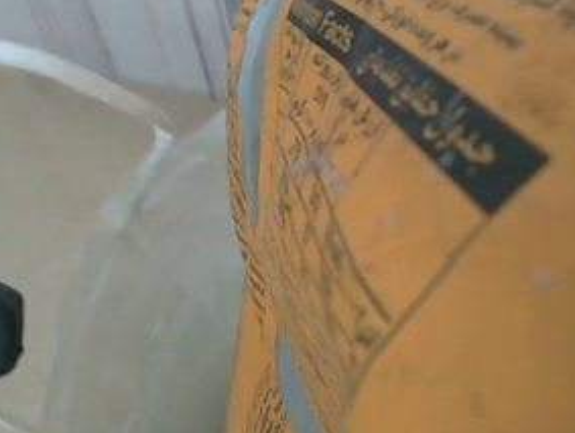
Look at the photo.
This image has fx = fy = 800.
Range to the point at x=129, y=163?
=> Depth: 603 millimetres.
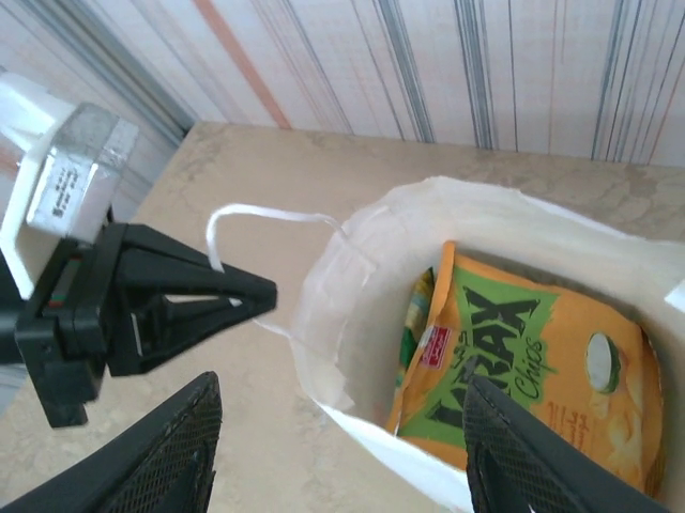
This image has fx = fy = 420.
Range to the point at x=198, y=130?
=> Depth: 849 millimetres.
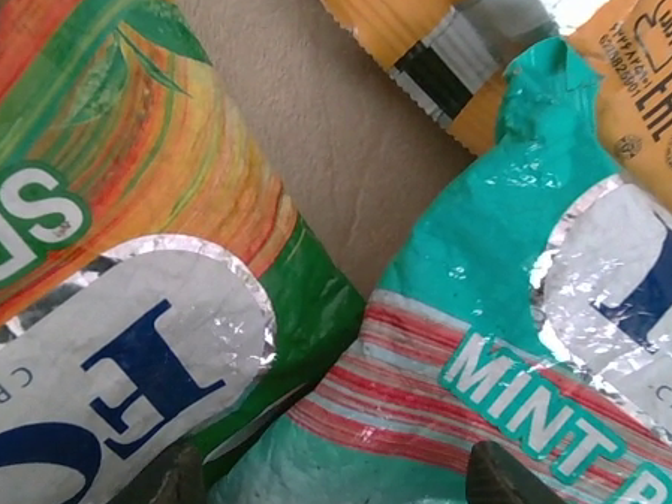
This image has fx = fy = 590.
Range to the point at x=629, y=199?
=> Depth: 92 millimetres.
